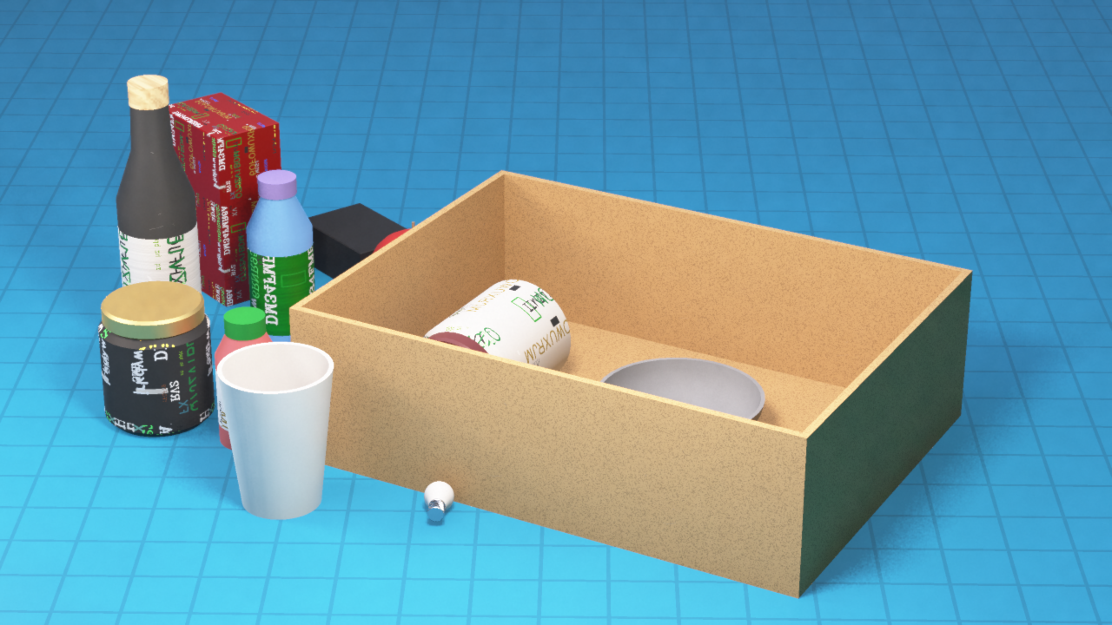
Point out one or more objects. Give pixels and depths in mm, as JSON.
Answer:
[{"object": "jar", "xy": [155, 358], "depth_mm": 1825}, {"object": "bulb", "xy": [438, 499], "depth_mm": 1743}]

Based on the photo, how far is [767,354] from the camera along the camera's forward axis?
1.952 metres

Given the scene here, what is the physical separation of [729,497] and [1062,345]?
0.466 meters

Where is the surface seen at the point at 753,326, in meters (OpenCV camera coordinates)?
(0.153, 0.011, 1.949)

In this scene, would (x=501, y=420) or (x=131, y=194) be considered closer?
(x=501, y=420)

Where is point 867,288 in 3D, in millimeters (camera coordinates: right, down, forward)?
(234, -18, 1886)

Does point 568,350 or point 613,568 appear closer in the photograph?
point 613,568

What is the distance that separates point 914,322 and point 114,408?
589mm

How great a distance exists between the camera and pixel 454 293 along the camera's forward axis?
198.1cm

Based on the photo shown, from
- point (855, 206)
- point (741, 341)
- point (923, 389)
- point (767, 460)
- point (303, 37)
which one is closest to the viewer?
point (767, 460)

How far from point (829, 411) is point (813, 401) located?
26.9cm

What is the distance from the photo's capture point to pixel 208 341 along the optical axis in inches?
73.17

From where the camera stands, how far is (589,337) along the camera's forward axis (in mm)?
2008

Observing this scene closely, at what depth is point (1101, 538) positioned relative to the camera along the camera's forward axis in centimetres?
172.9

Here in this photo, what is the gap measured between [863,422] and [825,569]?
10.2cm

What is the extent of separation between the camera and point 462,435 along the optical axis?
5.729 ft

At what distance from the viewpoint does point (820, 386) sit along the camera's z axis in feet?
6.333

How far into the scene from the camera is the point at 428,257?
1931mm
